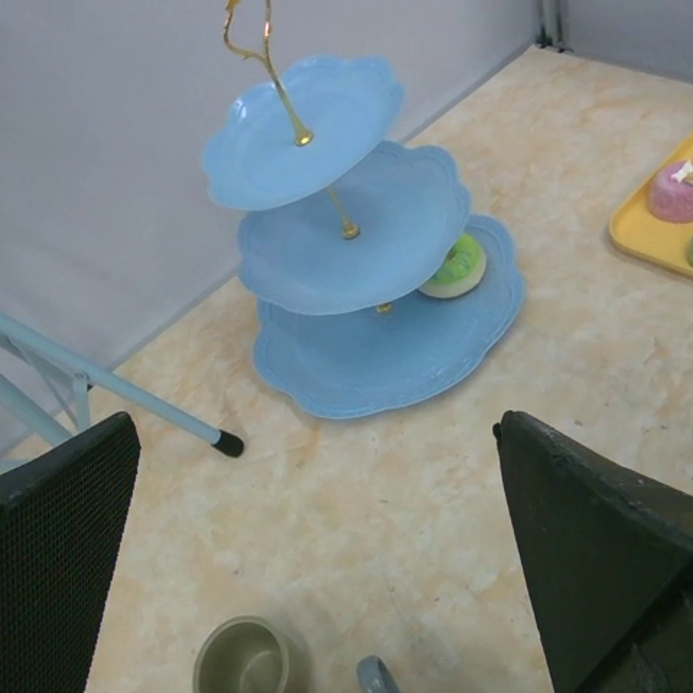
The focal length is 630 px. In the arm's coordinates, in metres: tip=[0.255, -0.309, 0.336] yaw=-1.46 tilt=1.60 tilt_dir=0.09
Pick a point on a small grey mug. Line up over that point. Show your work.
Small grey mug: pixel (244, 661)
Spot straight below the gripper: below the image
Gap right in the image ≈ -0.167 m
Gap up in the image ≈ 0.042 m
Image right, in the arm's axes = (cos(yaw), sin(yaw)) = (cos(-1.46), sin(-1.46)) = (0.111, -0.994)
Image up, in the arm's axes = (-sin(yaw), cos(yaw)) = (0.994, 0.111)
Move = gap right × image right + gap up × image up = -0.167 × (0.111, -0.994) + 0.042 × (0.994, 0.111) = (0.023, 0.171) m
New position = tip + move = (0.255, -0.309) + (0.023, 0.171) = (0.278, -0.138) m
Length of the move = √(0.023² + 0.171²) = 0.173 m
Lined up before the move (within 0.02 m)? 0.173 ≥ 0.02, so no
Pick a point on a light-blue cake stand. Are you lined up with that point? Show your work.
Light-blue cake stand: pixel (374, 246)
Spot straight below the gripper: below the image
Gap right in the image ≈ -0.025 m
Gap up in the image ≈ 0.314 m
Image right, in the arm's axes = (cos(yaw), sin(yaw)) = (cos(-1.46), sin(-1.46)) = (0.111, -0.994)
Image up, in the arm's axes = (-sin(yaw), cos(yaw)) = (0.994, 0.111)
Move = gap right × image right + gap up × image up = -0.025 × (0.111, -0.994) + 0.314 × (0.994, 0.111) = (0.309, 0.060) m
New position = tip + move = (0.255, -0.309) + (0.309, 0.060) = (0.564, -0.249) m
Length of the move = √(0.309² + 0.060²) = 0.315 m
Lined up (within 0.02 m)? 0.315 ≥ 0.02, so no
